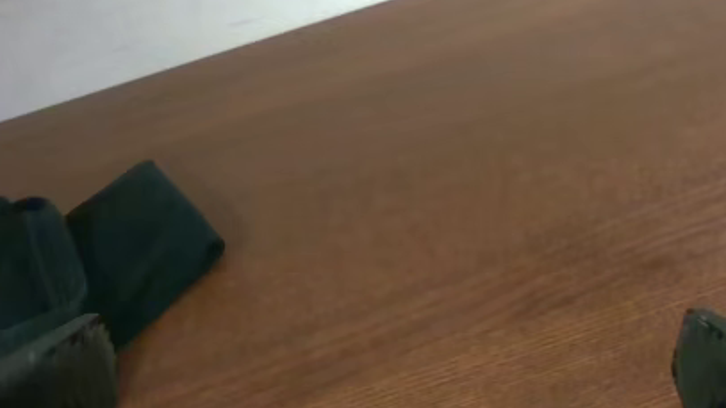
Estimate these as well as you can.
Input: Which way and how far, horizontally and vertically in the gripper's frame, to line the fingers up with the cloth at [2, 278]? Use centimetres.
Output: Shift 23.8 centimetres left and 15.4 centimetres down.
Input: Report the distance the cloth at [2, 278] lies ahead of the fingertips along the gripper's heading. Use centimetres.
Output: The cloth at [2, 278]: 20.0 centimetres.
